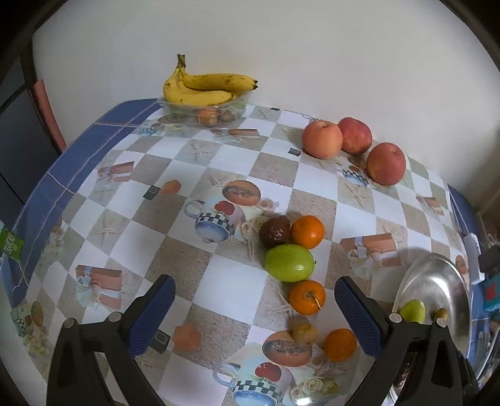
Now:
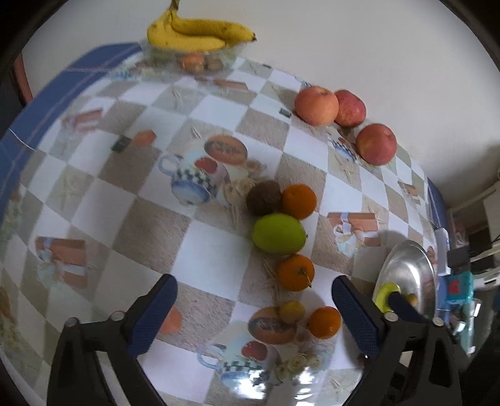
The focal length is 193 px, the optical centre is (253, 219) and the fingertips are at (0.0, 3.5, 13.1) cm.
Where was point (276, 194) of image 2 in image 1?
[285, 227]
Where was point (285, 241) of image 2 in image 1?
[293, 267]
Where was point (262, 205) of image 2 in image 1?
[270, 237]
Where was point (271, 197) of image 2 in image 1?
[279, 230]
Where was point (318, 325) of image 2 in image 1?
[333, 347]
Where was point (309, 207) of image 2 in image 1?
[315, 234]
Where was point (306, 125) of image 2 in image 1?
[315, 160]
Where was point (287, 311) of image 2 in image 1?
[301, 334]
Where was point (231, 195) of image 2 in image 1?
[247, 232]
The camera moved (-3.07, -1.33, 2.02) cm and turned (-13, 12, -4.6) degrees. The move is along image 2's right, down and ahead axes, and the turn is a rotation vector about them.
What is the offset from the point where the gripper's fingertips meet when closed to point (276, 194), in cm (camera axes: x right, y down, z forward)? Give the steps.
Same point in image 1: (285, 227)
Lens distortion: small
Corrected for the turn = (285, 227) rotated by (13, -12, 4.6) degrees = (245, 184)
Shift in x = 245 - 276 = -31 px
Pixels from centre = 245 - 253 = -8 px
Depth = (focal length * move right - pixels from centre * move ahead) / shift = (193 * (-3.07) - (-8) * 2.02) / (-31) = (-592.51 - (-16.16)) / (-31) = -576.35 / (-31) = 18.6 cm
Right of the camera = (x - centre x) * depth / focal length = (276 - 253) * 18.6 / 193 = 2.2 cm
Down from the camera = (y - centre y) * depth / focal length = (194 - 219) * 18.6 / 193 = -2.4 cm
From the fingertips = (right, down, depth) - fingertips = (2.2, -2.4, 18.6) - (0.0, 3.5, 13.1) = (2.2, -5.9, 5.5) cm
Is that point where the fingertips would close? no
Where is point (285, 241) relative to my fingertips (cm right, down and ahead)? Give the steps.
Same point in image 1: (293, 267)
Lens distortion: small
Corrected for the turn = (293, 267) rotated by (13, -12, 4.6) degrees = (249, 223)
Shift in x = 249 - 285 = -36 px
Pixels from centre = 249 - 253 = -4 px
Depth = (focal length * move right - pixels from centre * move ahead) / shift = (193 * (-3.07) - (-4) * 2.02) / (-36) = (-592.51 - (-8.08)) / (-36) = -584.43 / (-36) = 16.2 cm
Right of the camera = (x - centre x) * depth / focal length = (285 - 253) * 16.2 / 193 = 2.7 cm
Down from the camera = (y - centre y) * depth / focal length = (241 - 219) * 16.2 / 193 = 1.8 cm
From the fingertips = (right, down, depth) - fingertips = (2.7, 1.8, 16.2) - (0.0, 3.5, 13.1) = (2.7, -1.7, 3.1) cm
Is that point where the fingertips would close? no
